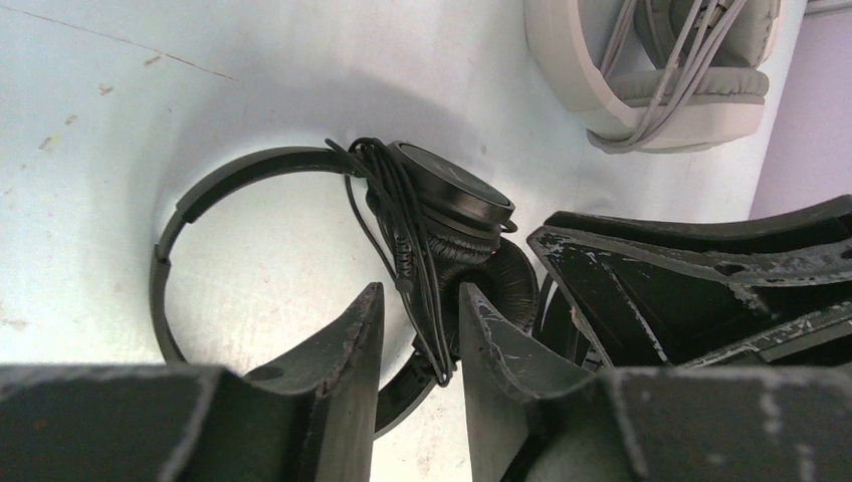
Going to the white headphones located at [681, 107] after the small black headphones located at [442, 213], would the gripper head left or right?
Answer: Right
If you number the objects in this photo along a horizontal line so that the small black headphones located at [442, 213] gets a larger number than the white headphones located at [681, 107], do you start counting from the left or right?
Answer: Right
